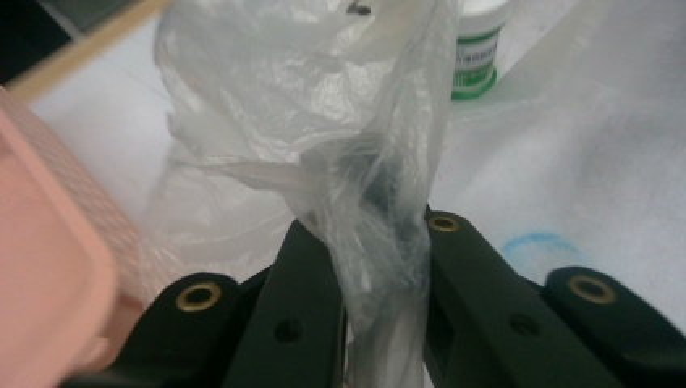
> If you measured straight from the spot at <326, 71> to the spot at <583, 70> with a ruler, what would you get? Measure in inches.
5.8 in
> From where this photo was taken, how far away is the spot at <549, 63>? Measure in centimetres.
20.6 cm
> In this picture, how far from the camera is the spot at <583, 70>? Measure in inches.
7.8 in
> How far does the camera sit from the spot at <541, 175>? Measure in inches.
6.7 in
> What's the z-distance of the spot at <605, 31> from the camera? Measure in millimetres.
213 mm
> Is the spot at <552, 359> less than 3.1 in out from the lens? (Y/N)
Y
